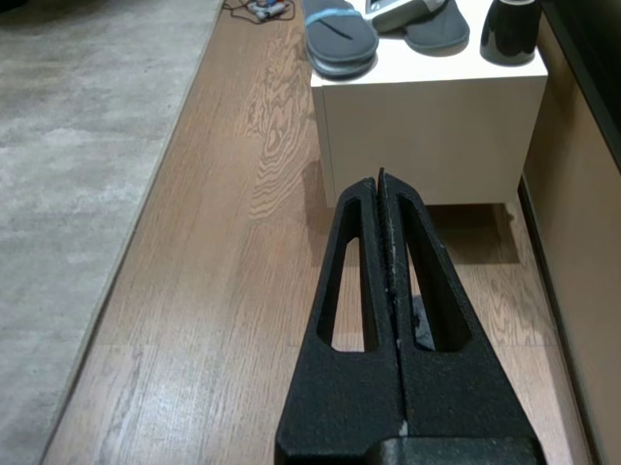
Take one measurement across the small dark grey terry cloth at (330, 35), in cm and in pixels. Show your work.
Actual size ~ 12.1 cm
Edges: (305, 37), (376, 32)
Apparent size = sqrt((376 - 305)**2 + (37 - 32)**2) = 71 px
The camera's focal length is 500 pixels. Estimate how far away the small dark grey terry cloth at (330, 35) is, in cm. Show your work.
Distance = focal length * actual size / apparent size = 500 * 12.1 / 71 = 85.2 cm
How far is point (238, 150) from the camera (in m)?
1.342
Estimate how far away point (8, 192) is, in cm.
128.9
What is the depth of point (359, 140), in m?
0.898
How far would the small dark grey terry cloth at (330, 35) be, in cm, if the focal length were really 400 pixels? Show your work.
Distance = focal length * actual size / apparent size = 400 * 12.1 / 71 = 68.2 cm
